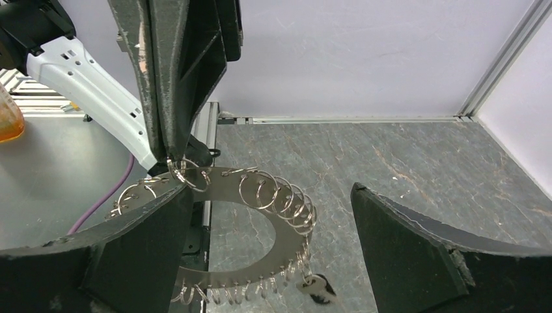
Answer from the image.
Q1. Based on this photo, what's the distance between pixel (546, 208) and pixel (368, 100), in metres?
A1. Looks like 0.444m.

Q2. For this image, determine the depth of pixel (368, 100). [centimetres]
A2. Approximately 77.1cm.

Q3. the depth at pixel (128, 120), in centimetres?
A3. That's 38.0cm.

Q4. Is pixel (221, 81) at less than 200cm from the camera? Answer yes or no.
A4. Yes

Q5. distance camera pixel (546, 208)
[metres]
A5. Around 0.569m.

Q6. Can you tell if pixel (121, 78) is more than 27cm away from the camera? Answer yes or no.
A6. Yes

